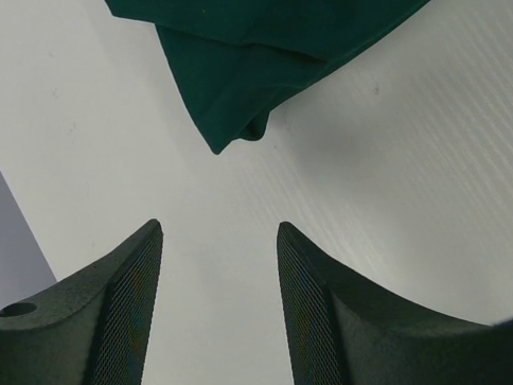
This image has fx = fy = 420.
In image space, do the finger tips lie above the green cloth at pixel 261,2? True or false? false
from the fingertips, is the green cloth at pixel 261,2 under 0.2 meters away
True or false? true
